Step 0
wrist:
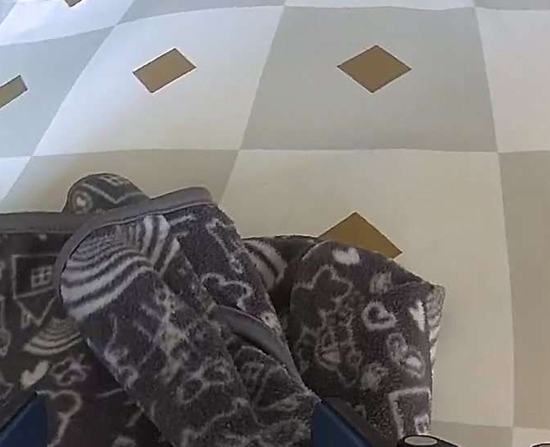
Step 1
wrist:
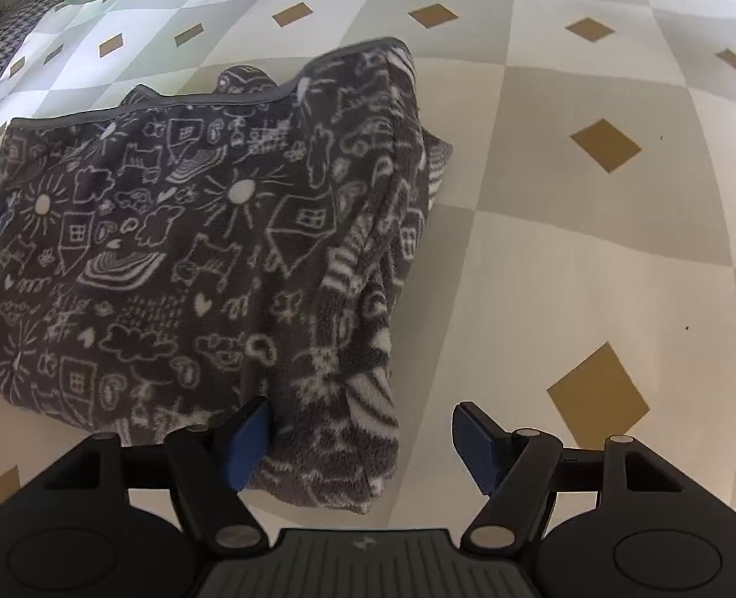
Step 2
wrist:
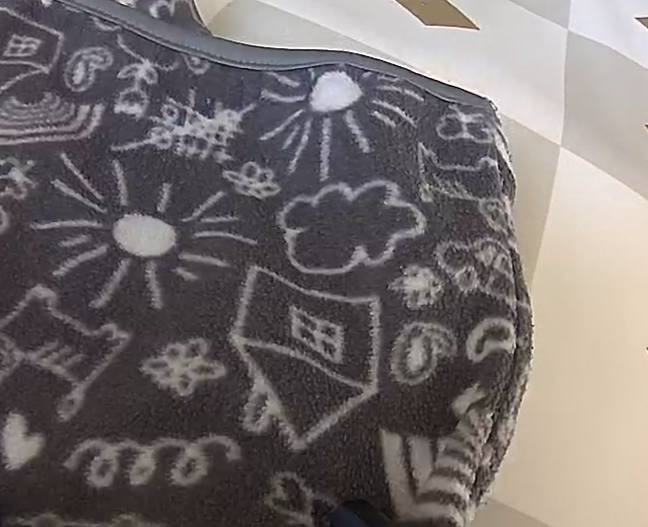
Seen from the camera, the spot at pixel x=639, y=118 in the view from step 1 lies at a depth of 9.9 inches.
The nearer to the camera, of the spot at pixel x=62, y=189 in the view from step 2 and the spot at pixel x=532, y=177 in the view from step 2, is the spot at pixel x=62, y=189 in the view from step 2.
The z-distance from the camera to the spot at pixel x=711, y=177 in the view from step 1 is 8.4 inches.
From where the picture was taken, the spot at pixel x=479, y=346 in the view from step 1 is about 7.9 inches away.
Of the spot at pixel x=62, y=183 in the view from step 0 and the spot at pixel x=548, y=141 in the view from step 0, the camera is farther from the spot at pixel x=62, y=183 in the view from step 0.
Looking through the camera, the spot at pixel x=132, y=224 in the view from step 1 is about 9.3 inches away.
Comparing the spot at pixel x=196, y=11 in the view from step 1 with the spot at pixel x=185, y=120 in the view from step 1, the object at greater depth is the spot at pixel x=196, y=11 in the view from step 1.
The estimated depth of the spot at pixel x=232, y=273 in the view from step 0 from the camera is 9.2 inches.
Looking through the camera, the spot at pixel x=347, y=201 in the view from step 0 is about 12.7 inches away.
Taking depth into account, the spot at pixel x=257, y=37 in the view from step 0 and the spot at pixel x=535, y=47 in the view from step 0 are 8.6 inches apart.
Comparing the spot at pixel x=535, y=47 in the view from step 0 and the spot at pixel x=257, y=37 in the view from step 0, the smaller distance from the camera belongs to the spot at pixel x=535, y=47 in the view from step 0.
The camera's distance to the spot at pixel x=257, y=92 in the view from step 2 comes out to 9.1 inches.
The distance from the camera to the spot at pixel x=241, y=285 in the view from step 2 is 7.4 inches.
